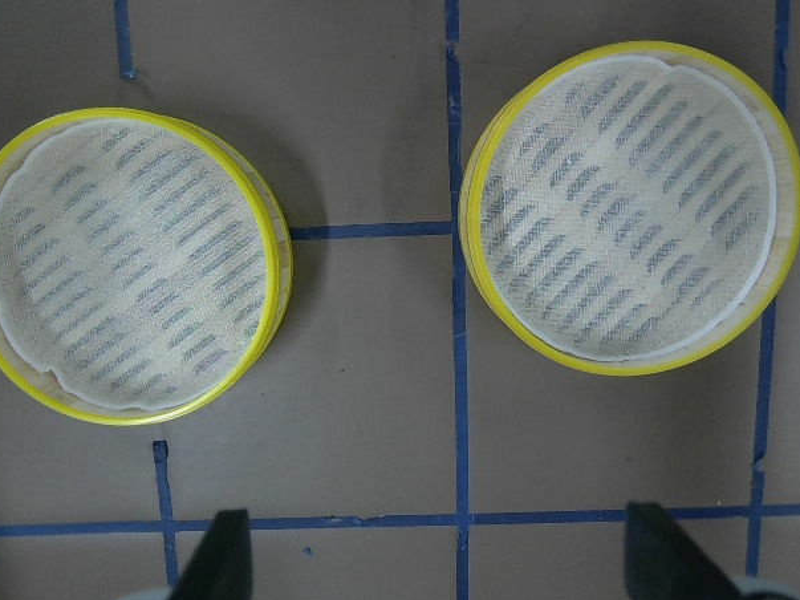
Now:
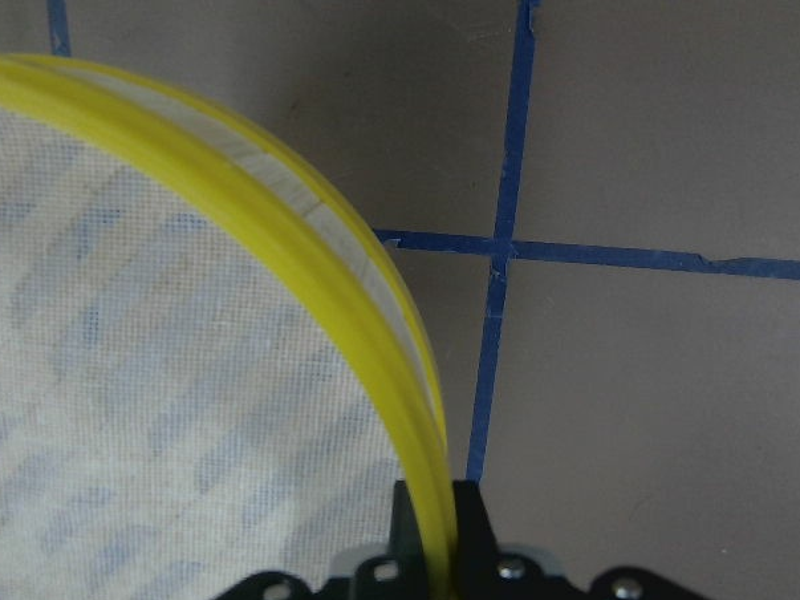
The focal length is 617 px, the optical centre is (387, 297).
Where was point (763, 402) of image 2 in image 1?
out of view
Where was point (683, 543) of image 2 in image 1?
out of view
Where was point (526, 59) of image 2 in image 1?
[782, 83]
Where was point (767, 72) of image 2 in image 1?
out of view
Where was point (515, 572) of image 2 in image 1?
on the gripper
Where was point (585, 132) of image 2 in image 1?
out of view
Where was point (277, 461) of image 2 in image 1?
out of view
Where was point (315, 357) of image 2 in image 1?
out of view
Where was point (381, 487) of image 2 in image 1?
out of view
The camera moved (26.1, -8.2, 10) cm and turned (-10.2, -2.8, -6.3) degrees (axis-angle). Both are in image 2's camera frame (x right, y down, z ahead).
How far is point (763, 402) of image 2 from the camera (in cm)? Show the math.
Match in image 1: out of view, so can't triangulate
Estimated depth ≈ 34.3 cm
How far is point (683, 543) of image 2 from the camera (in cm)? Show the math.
Match in image 1: out of view, so can't triangulate
Estimated depth ≈ 37.7 cm
